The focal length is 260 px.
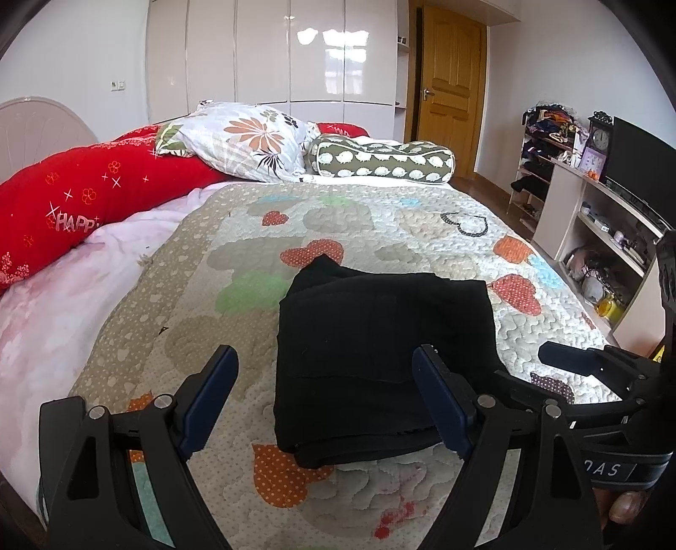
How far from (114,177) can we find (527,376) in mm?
826

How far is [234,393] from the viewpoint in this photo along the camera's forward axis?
0.206 metres

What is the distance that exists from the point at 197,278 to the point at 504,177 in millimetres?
3026

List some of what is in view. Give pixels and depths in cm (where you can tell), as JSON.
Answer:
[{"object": "floral pillow", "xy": [249, 143], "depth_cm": 58.9}, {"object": "long red pillow", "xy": [84, 199]}, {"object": "wooden door", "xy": [451, 97], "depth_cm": 212.6}, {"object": "green patterned bolster", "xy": [380, 158], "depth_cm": 64.7}, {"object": "TV", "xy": [639, 166]}, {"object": "quilted bedspread", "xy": [380, 229], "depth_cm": 44.6}]

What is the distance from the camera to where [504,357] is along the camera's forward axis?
227 millimetres

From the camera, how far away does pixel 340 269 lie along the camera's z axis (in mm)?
294

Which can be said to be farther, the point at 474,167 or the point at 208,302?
the point at 474,167

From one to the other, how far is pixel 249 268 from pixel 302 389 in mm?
227

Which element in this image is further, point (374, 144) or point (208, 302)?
point (374, 144)

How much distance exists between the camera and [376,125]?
190.2 centimetres

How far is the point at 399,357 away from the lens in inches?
7.42

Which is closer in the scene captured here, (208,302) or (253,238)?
(208,302)

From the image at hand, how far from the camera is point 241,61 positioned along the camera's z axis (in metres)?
1.465

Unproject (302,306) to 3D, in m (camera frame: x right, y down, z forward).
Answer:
(-0.020, 0.027, 0.235)

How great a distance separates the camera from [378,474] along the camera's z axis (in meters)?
0.149

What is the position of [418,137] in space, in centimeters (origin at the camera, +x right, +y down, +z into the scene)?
(101.9, -150.7, 240.8)

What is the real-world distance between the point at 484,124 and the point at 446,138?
644mm

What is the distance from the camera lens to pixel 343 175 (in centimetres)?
66.1
